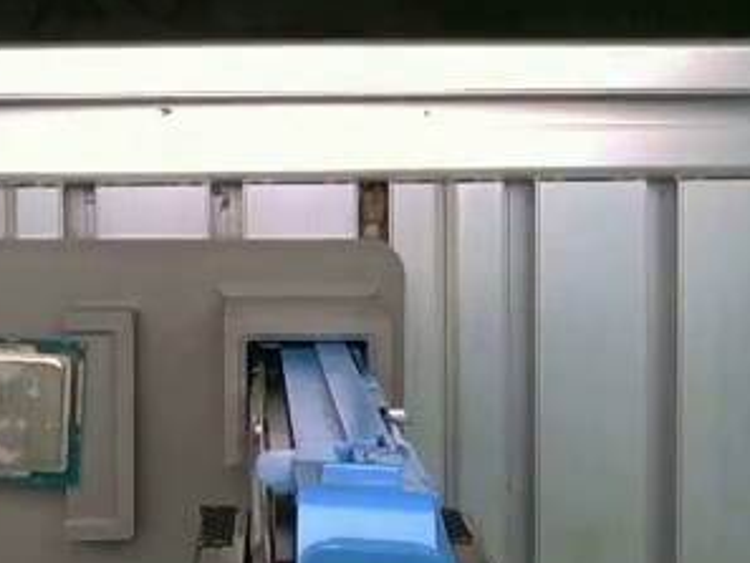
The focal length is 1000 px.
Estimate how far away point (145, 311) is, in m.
0.262
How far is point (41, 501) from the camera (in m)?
0.263
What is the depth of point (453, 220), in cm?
27.4
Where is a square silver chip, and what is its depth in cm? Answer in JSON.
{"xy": [6, 392], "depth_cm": 25.1}
